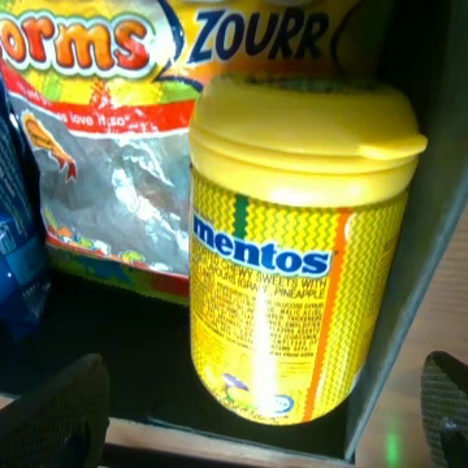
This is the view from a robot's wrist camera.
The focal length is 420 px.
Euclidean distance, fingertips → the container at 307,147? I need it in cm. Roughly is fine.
5

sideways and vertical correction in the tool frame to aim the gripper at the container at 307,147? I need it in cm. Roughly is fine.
1 to the right, 5 up

